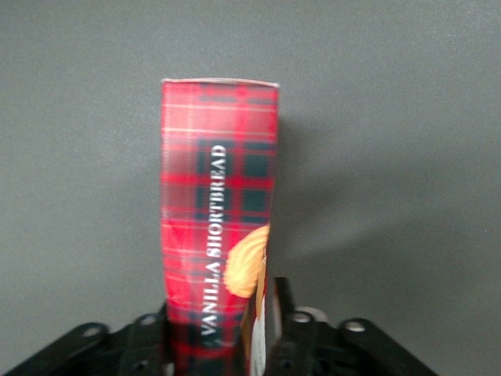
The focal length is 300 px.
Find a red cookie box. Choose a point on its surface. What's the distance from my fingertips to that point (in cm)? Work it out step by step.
Where the fingertips would meet: pixel (230, 289), depth ≈ 16.3 cm
Red cookie box: pixel (218, 212), depth ≈ 10.4 cm
Forward = object depth - fingertip depth = 10.4 - 16.3 = -5.9 cm
Right of the fingertips ≈ 0.0 cm
Down from the fingertips ≈ -4.5 cm
Straight-line distance = √(forward² + right² + down²) = √((-5.9)² + 0.0² + (-4.5)²) = 7.4 cm
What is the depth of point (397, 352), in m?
0.093
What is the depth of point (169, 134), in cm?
10.1
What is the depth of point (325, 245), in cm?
20.3
